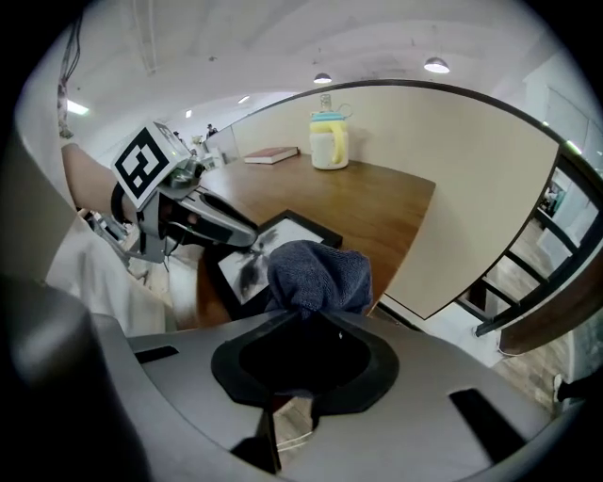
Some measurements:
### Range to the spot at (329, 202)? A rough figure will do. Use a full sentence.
Seen from the camera, the spot at (329, 202) lies at a depth of 27 cm.

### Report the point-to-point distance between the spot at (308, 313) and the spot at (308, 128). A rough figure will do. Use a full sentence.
From the spot at (308, 313) to the spot at (308, 128) it is 67 cm.

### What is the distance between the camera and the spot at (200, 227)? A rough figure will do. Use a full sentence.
In this image, the depth of the spot at (200, 227) is roughly 13 cm.

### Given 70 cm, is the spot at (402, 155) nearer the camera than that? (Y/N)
Y.

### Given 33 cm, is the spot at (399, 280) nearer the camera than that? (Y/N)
N.

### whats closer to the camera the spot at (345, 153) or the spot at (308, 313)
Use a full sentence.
Weighing the spot at (345, 153) against the spot at (308, 313) for camera distance, the nearer is the spot at (308, 313).

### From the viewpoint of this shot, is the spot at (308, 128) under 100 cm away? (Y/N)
Y.

